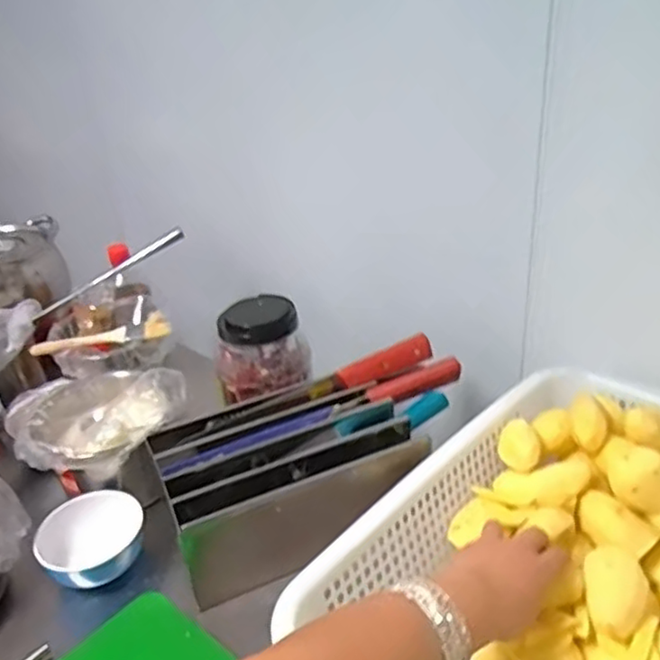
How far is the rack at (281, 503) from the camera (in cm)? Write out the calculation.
Endpoints: (178, 541), (429, 452)
Actual size ≈ 29.8 cm
Size in pixels = √((429 - 178)² + (541 - 452)²) = 266 px
Focal length ≈ 660 px
Depth = focal length × actual size / size in pixels = 660 × 29.8 / 266 = 73.9 cm
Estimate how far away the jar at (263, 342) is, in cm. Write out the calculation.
Endpoints: (243, 298), (272, 392)
Actual size ≈ 11.9 cm
Size in pixels = √((272 - 243)² + (392 - 298)²) = 98 px
Depth = focal length × actual size / size in pixels = 660 × 11.9 / 98 = 80.1 cm
